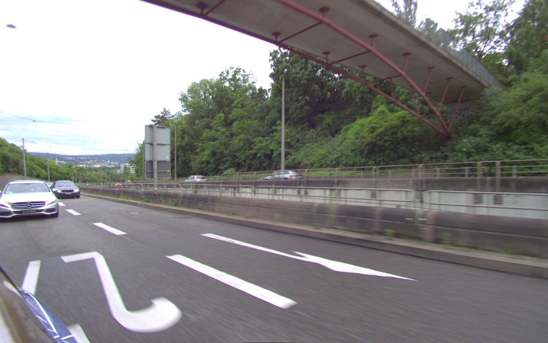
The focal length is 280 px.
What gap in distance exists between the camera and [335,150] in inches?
1229

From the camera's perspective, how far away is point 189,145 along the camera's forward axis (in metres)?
55.0

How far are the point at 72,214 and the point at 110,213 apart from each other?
1.75 meters

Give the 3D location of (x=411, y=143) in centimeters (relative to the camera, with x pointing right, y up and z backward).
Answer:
(1235, 229, -2487)

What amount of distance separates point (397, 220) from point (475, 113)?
819 inches

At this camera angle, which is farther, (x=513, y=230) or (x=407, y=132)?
(x=407, y=132)

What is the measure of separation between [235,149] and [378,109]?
2122 centimetres

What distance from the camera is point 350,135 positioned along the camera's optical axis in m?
29.0

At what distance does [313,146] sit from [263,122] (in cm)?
1562

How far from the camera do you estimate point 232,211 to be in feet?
33.4

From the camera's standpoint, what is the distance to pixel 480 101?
21681mm

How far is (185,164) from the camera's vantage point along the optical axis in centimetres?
5618

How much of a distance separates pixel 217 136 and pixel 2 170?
47657 millimetres

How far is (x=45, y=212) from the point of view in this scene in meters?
11.5

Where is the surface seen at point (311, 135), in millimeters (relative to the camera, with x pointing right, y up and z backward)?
(5255, 4203, -35713)

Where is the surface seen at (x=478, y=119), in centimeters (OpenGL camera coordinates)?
(1647, 387, -2246)

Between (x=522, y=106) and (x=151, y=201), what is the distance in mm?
23745

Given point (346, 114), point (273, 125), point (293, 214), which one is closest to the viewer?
point (293, 214)

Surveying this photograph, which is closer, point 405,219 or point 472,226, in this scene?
point 472,226

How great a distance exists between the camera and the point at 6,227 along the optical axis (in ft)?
30.6

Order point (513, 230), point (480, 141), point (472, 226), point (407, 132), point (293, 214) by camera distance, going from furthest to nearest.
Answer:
point (407, 132)
point (480, 141)
point (293, 214)
point (472, 226)
point (513, 230)

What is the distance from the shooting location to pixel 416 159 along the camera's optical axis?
76.0 ft

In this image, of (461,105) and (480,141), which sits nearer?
(480,141)
